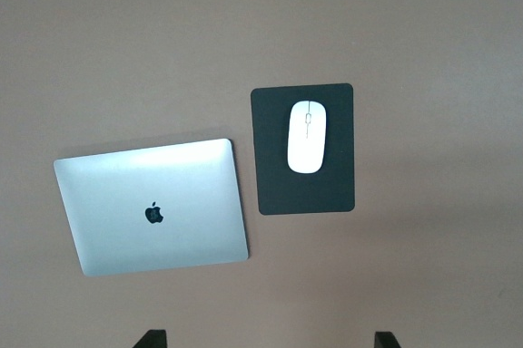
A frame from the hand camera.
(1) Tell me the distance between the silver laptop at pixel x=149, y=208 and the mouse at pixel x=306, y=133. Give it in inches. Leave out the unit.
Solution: 11.6
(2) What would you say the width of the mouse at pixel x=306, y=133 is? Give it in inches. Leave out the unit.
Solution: 2.3
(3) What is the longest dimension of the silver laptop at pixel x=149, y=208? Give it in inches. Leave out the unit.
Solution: 12.1
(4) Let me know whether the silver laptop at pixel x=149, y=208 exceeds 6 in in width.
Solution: Yes.
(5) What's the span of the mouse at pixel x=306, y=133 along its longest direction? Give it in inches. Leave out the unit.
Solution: 4.5
